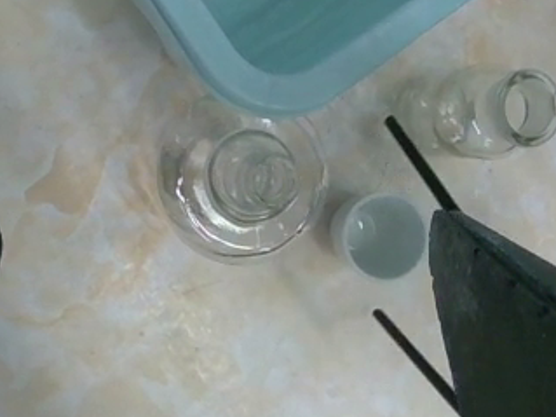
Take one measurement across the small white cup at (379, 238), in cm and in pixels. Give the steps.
Actual size ≈ 4.1 cm
Opposite edges: (379, 194), (379, 278)
Size in the image = 278 − 194 = 84 px
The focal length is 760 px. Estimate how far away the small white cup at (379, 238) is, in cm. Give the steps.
Distance from the camera = focal length × actual size ÷ size in the image = 760 × 4.1 ÷ 84 = 37.1 cm
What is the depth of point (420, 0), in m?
0.25
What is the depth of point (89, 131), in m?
0.37
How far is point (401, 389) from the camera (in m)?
0.40
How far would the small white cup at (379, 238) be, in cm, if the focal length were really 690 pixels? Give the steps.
Distance from the camera = focal length × actual size ÷ size in the image = 690 × 4.1 ÷ 84 = 33.7 cm
